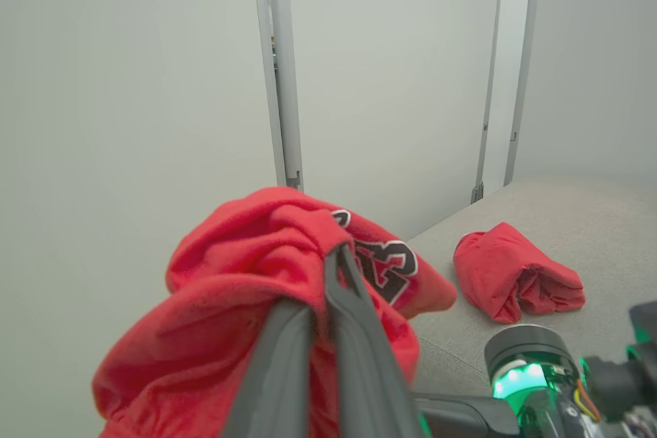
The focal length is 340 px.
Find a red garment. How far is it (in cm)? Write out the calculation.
Pixel: (505, 272)
Edge pixels: (490, 316), (538, 249)
Apparent size = √((538 − 490)² + (316 − 249)²) = 82 px
Real size ≈ 11.5 cm
Depth = focal length × real size / apparent size = 340 × 11.5 / 82 = 47.7 cm
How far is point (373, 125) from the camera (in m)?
0.947
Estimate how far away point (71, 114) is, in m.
0.468
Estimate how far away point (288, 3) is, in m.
0.663
